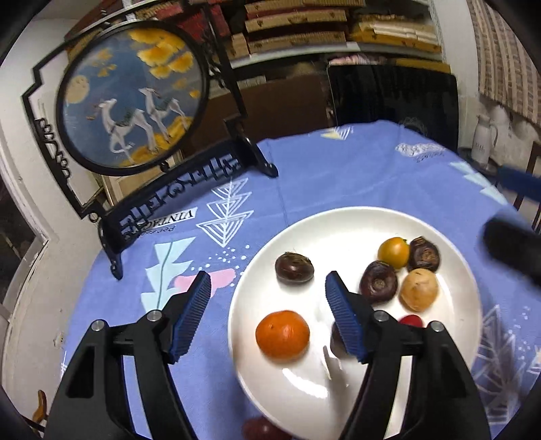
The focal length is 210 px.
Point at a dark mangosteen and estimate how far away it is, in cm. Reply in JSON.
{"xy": [294, 268], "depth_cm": 20.8}
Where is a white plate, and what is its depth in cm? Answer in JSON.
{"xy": [338, 223], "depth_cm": 24.7}
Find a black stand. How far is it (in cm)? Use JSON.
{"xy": [135, 98], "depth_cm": 26.3}
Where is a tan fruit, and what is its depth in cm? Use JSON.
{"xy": [419, 294], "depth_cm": 14.5}
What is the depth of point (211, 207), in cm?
39.1
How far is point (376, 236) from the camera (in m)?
0.23
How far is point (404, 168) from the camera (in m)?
0.33
